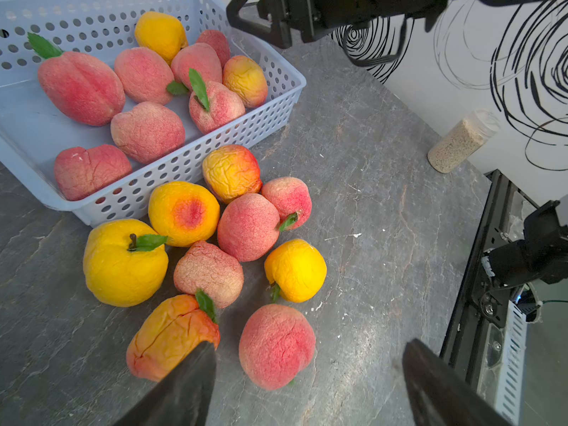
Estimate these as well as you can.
How far is the red peach at 85,170 from the end of the gripper fingers (m)? Digits only. 0.273
Tell me how the hand must move, in its own frame, to be at the pink peach at 80,83. (Unit: m) left: 0.253; up: 0.091; forward: 0.235
